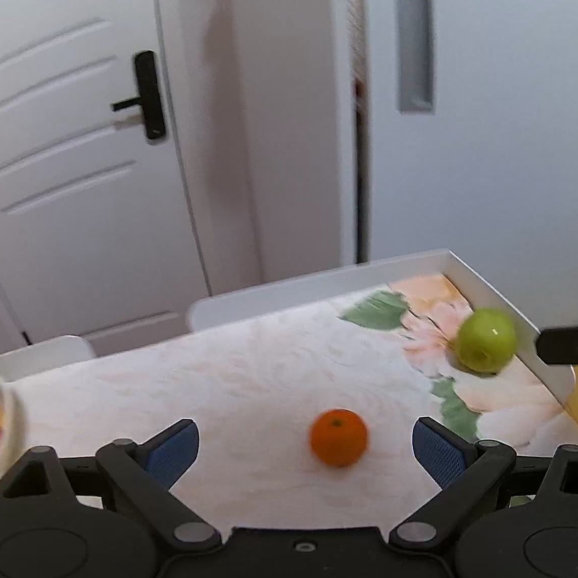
viewer distance to the table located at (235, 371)	12 in
Euclidean the loose orange located at (339, 437)–the white bowl located at (5, 442)	10 in
larger camera distance the loose orange or the white panelled door	The white panelled door
